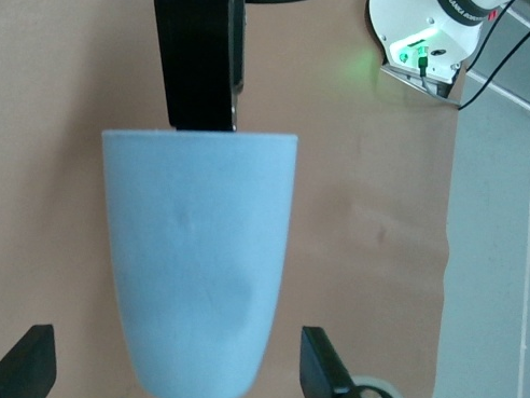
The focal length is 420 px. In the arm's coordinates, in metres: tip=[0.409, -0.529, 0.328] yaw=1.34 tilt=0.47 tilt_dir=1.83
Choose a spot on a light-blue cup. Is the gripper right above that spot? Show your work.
Light-blue cup: at (198, 200)
Going straight down, the gripper lands at: (136, 325)
Offset right in the picture: about 0.015 m
Offset up in the picture: about 0.062 m
Picture right, in the arm's axes = (cos(yaw), sin(yaw)) = (cos(1.34), sin(1.34)) = (0.229, 0.973)
Picture up, in the arm's axes = (-sin(yaw), cos(yaw)) = (-0.973, 0.229)
Move = offset right * picture right + offset up * picture up = 0.015 * (0.229, 0.973) + 0.062 * (-0.973, 0.229) = (-0.057, 0.029) m
New position = tip + move = (0.409, -0.529) + (-0.057, 0.029) = (0.352, -0.500) m
Length of the move = sqrt((-0.057)^2 + 0.029^2) = 0.064 m
Lined up (within 0.02 m)? 0.064 >= 0.02, so no
